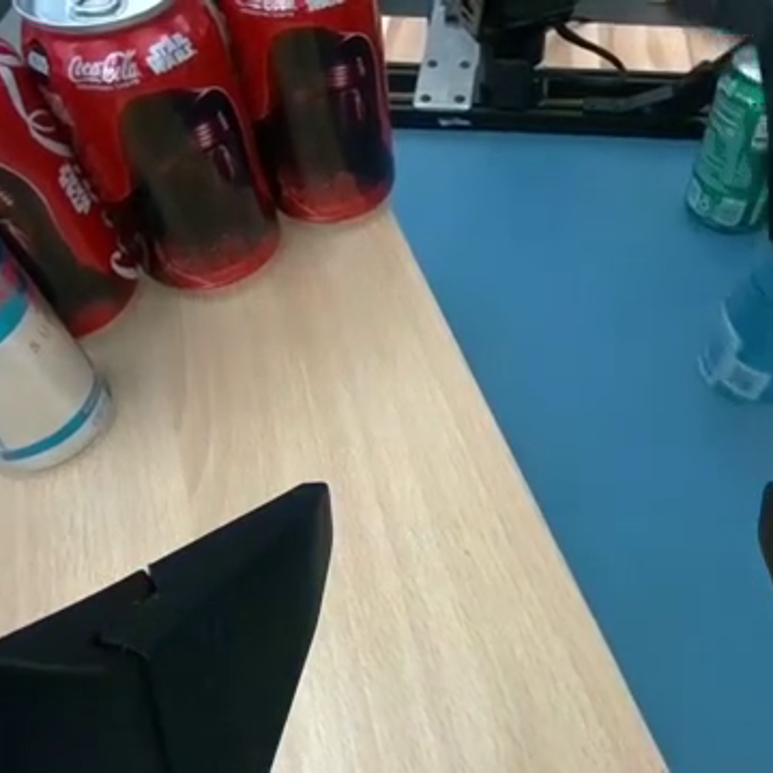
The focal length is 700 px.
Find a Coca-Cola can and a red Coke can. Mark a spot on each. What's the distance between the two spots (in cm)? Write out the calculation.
Coca-Cola can: at (129, 63), depth ≈ 22.5 cm
Red Coke can: at (308, 41), depth ≈ 25.6 cm
Gap across the image ≈ 5.5 cm
Depth gap = 25.6 − 22.5 = 3.1 cm
Total distance = √(gap across the image² + depth gap²) = √(5.5² + 3.1²) = 6.3 cm
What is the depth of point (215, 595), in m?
0.071
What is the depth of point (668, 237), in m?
0.552
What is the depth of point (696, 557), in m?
0.426
